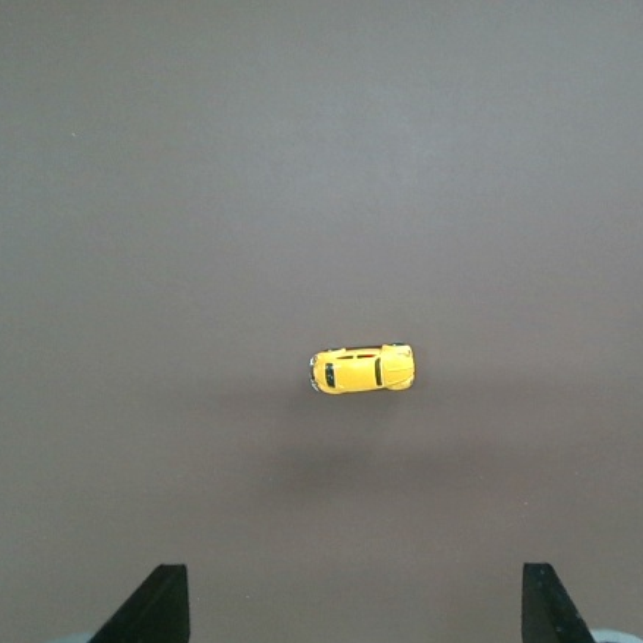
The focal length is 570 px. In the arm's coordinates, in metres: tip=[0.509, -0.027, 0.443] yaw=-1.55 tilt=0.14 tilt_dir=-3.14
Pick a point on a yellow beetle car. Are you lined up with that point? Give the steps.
Yellow beetle car: at (350, 369)
Where the gripper would land: (383, 321)
Error right in the image ≈ -0.034 m
Error up in the image ≈ -0.042 m
Image right, in the arm's axes = (cos(yaw), sin(yaw)) = (cos(-1.55), sin(-1.55)) = (0.021, -1.000)
Image up, in the arm's axes = (-sin(yaw), cos(yaw)) = (1.000, 0.021)
Move = error right × image right + error up × image up = -0.034 × (0.021, -1.000) + (-0.042) × (1.000, 0.021) = (-0.043, 0.033) m
Target = tip + move = (0.509, -0.027) + (-0.043, 0.033) = (0.466, 0.006) m
Distance to move = √((-0.043)² + 0.033²) = 0.054 m
Lined up (within 0.02 m)? 0.054 ≥ 0.02, so no
